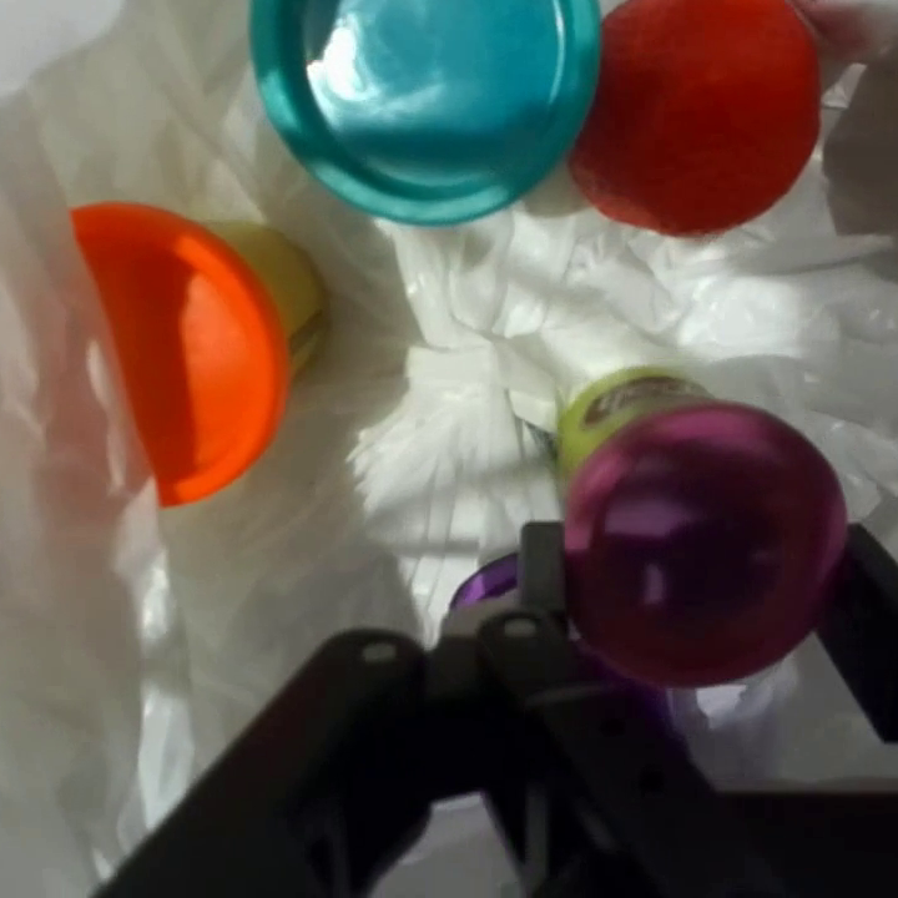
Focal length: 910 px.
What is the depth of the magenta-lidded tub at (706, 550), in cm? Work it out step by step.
Physical span ~ 4.6 cm
Opposite edges: (565, 536), (846, 514)
Span in pixels = sqrt((846 - 565)**2 + (536 - 514)**2) = 282 px
Depth = focal length * physical span / span in pixels = 910 * 4.6 / 282 = 14.8 cm
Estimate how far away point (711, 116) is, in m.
0.144
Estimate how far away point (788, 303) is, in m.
0.192
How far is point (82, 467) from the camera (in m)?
0.136
